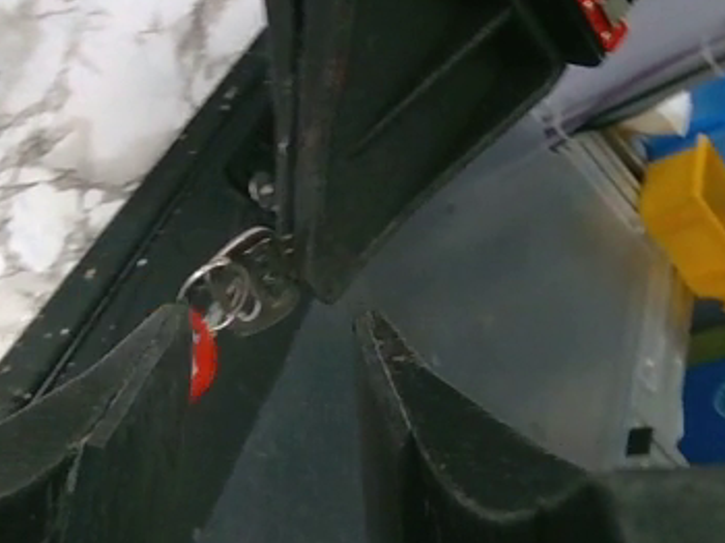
What distance is the spot at pixel column 338, row 345 from the camera at, in cm? Just the number.
59.8
From the camera, how far is the spot at pixel column 489, row 386, in cm? Just the number.
71.0
From the camera's viewpoint, is the spot at pixel column 388, row 88 closer in than the spot at pixel column 589, row 164?
yes
At what distance from the camera does the spot at pixel column 220, row 75 appear, in cm? Just the number.
58.8
How far away does the spot at pixel column 587, row 249 sit from the point where this was shot, in cm? Just the number.
88.8
Where along the depth axis is the spot at pixel column 618, row 392, counting from the camera, in cm? Just the number.
85.3
